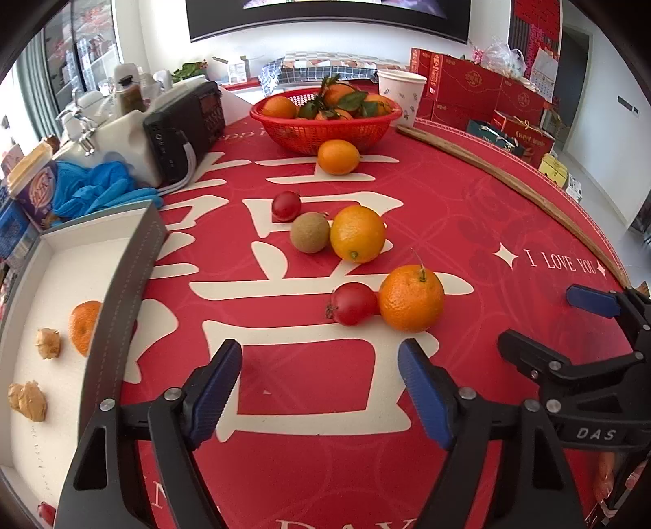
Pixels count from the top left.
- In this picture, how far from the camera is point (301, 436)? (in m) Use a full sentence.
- The camera sees point (301, 436) at a depth of 0.100 metres.
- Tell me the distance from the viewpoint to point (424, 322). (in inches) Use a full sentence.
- The depth of point (424, 322) is 4.4 inches.
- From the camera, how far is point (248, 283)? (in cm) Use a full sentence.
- The camera is separated from point (248, 283) by 15.0 centimetres.
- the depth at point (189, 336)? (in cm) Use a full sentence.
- Point (189, 336) sits 12.9 centimetres from the camera.
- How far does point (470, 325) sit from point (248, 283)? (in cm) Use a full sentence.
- The distance separating point (248, 283) and point (470, 325) is roughly 13.8 centimetres.
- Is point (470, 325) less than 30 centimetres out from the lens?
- yes
